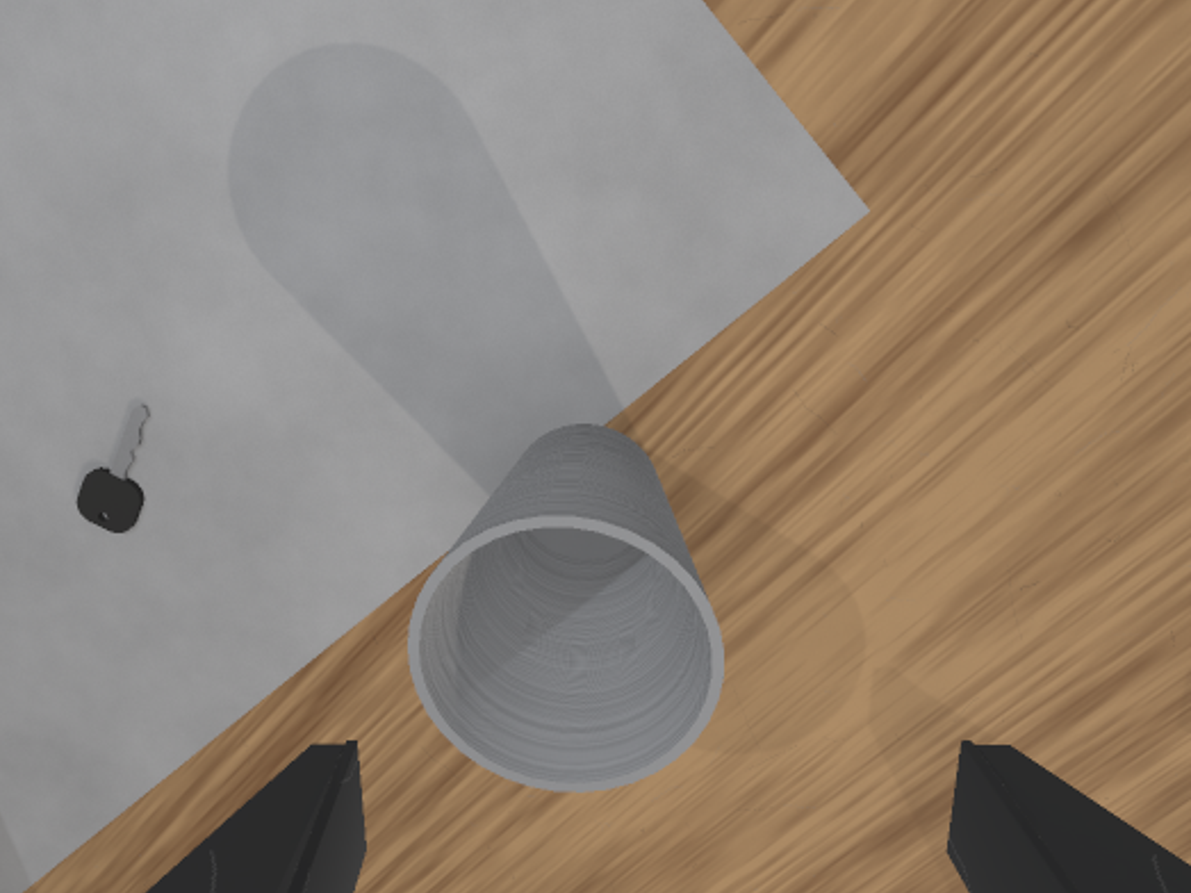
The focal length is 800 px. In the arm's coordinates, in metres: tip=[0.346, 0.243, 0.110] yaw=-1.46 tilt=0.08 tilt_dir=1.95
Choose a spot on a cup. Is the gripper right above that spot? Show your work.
Cup: at (570, 623)
Where the gripper would land: (639, 371)
Error right in the image ≈ -0.023 m
Error up in the image ≈ -0.077 m
Image right, in the arm's axes = (cos(yaw), sin(yaw)) = (cos(-1.46), sin(-1.46)) = (0.111, -0.994)
Image up, in the arm's axes = (-sin(yaw), cos(yaw)) = (0.994, 0.111)
Move = error right × image right + error up × image up = -0.023 × (0.111, -0.994) + (-0.077) × (0.994, 0.111) = (-0.079, 0.014) m
Goal = tip + move = (0.346, 0.243) + (-0.079, 0.014) = (0.267, 0.257) m
Length of the move = √((-0.079)² + 0.014²) = 0.080 m
Lined up (within 0.02 m)? 0.080 ≥ 0.02, so no
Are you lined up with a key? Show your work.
Key: at (115, 484)
Where the gripper would land: (639, 371)
Error right in the image ≈ -0.205 m
Error up in the image ≈ -0.048 m
Image right, in the arm's axes = (cos(yaw), sin(yaw)) = (cos(-1.46), sin(-1.46)) = (0.111, -0.994)
Image up, in the arm's axes = (-sin(yaw), cos(yaw)) = (0.994, 0.111)
Move = error right × image right + error up × image up = -0.205 × (0.111, -0.994) + (-0.048) × (0.994, 0.111) = (-0.070, 0.198) m
Goal = tip + move = (0.346, 0.243) + (-0.070, 0.198) = (0.276, 0.441) m
Length of the move = √((-0.070)² + 0.198²) = 0.210 m
Lined up (within 0.02 m)? 0.210 ≥ 0.02, so no
